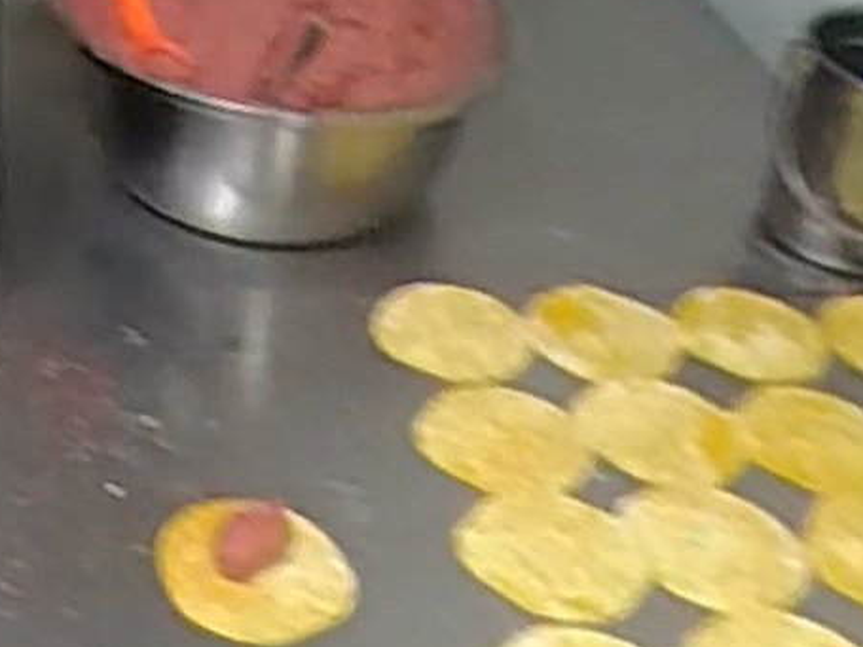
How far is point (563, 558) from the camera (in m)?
0.708
